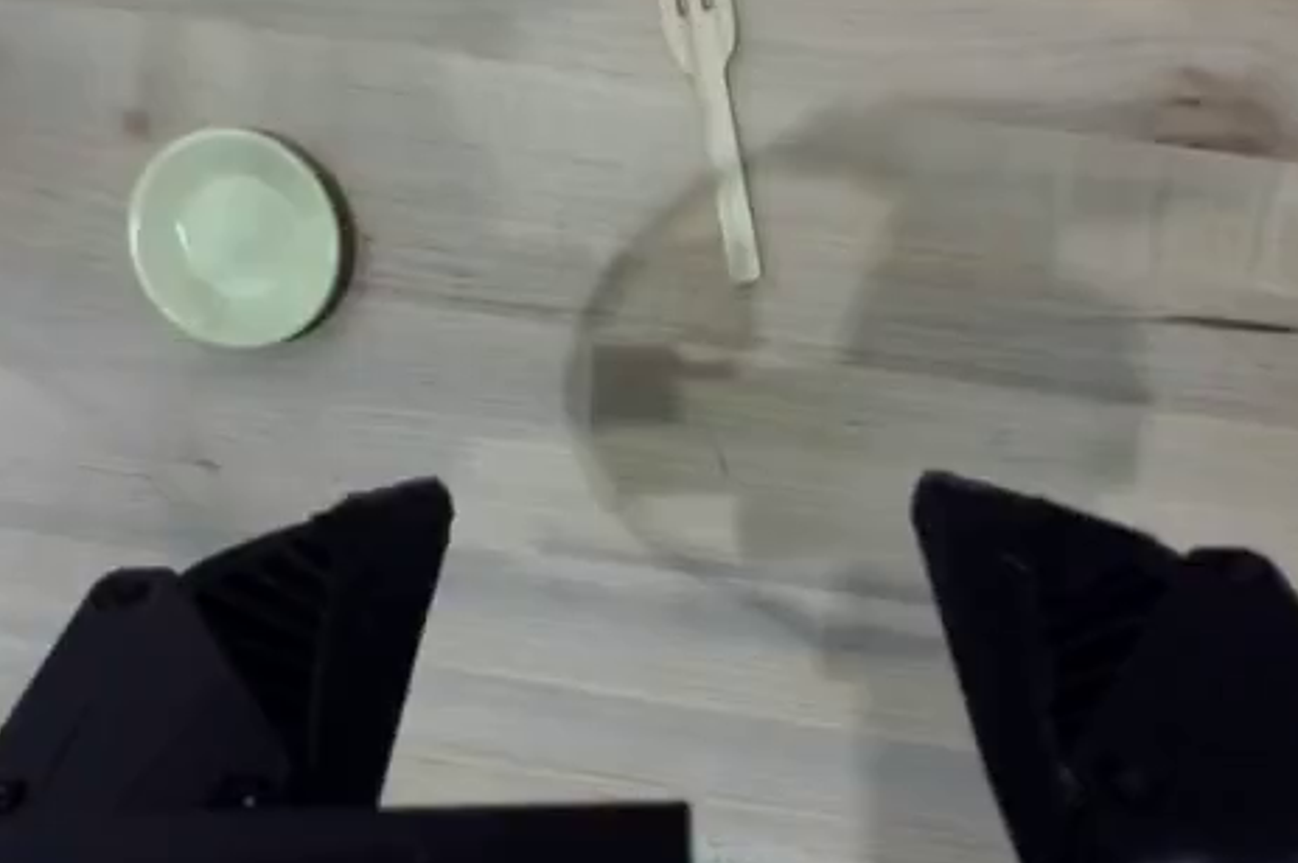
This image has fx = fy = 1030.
Tell me if the pale yellow plate at [234, 233] would slide into a 13 cm opening without touching the sides. (yes/no) yes
In this picture, how far from the camera is the pale yellow plate at [234, 233]? Answer in cm. It's roughly 38.2 cm from the lens.
